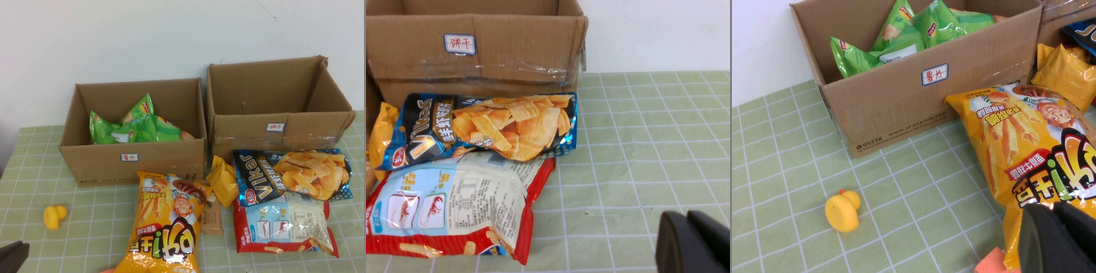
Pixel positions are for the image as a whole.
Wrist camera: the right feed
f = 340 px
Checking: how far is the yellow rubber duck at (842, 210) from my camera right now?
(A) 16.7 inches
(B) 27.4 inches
(A) 16.7 inches
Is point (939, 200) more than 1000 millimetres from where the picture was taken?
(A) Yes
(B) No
(B) No
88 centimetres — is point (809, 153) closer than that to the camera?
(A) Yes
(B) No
(A) Yes
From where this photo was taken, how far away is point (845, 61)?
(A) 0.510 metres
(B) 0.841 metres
(A) 0.510 metres
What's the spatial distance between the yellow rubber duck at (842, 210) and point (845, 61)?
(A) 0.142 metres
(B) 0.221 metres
(B) 0.221 metres
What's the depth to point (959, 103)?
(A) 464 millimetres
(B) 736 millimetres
(A) 464 millimetres
